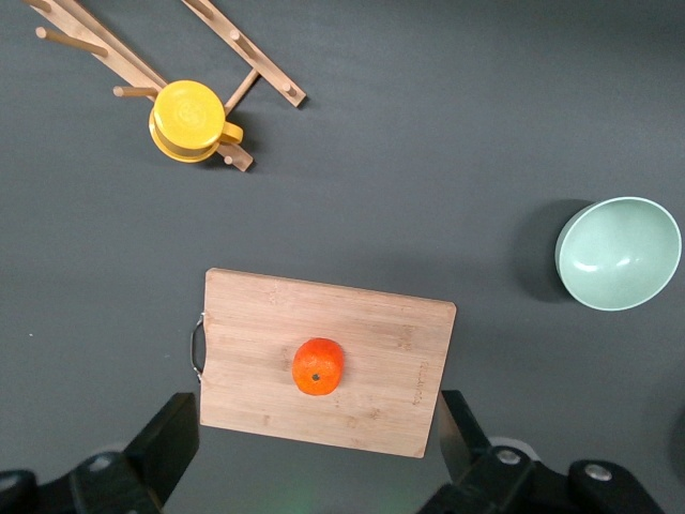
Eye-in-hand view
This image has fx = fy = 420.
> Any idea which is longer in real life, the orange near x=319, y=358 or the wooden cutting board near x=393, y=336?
the wooden cutting board
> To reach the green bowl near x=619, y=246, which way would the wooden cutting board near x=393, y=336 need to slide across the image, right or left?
right
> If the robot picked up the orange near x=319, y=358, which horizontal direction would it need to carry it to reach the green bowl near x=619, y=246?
right
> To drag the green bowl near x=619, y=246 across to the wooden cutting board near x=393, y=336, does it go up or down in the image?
down
